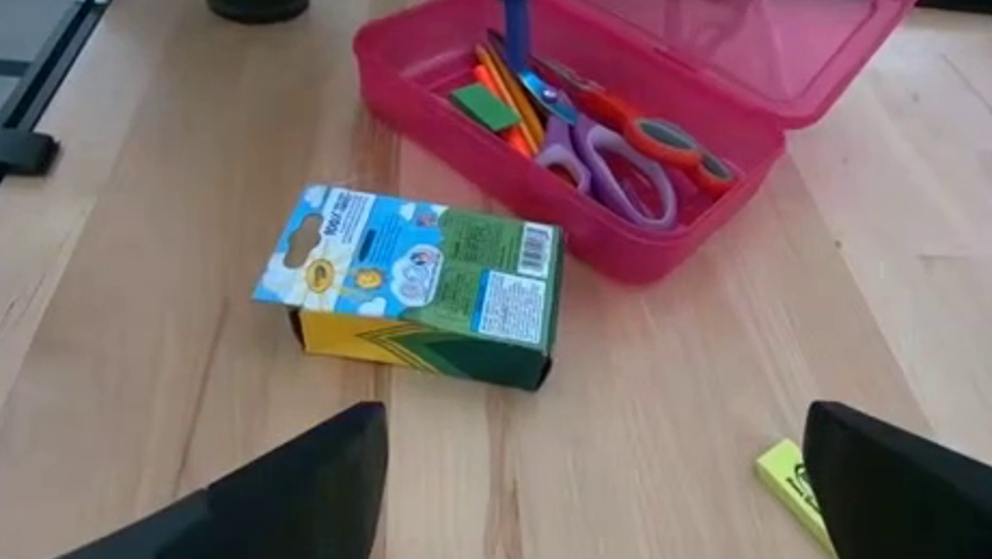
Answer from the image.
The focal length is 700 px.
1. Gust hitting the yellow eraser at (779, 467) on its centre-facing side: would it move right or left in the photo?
right
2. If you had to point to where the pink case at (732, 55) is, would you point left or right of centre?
right
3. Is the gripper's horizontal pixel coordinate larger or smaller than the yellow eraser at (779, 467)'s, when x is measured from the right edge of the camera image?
larger
